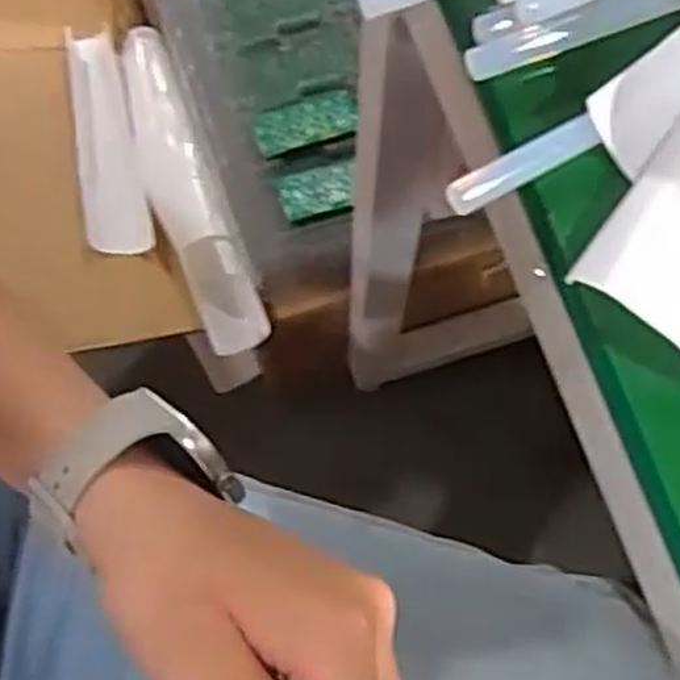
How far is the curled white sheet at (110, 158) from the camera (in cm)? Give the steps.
Opposite edges: (91, 35), (125, 256)
Actual span ≈ 21.7 cm
Span in the image = sqrt((125 - 91)^2 + (256 - 35)^2) = 224 px
Focal length ≈ 930 px
Distance from the camera = focal length * actual span / span in the image = 930 * 21.7 / 224 = 90.1 cm
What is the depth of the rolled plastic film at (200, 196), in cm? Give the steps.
Opposite edges: (124, 41), (247, 351)
Actual span ≈ 31.7 cm
Span in the image = sqrt((247 - 124)^2 + (351 - 41)^2) = 334 px
Distance from the camera = focal length * actual span / span in the image = 930 * 31.7 / 334 = 88.3 cm
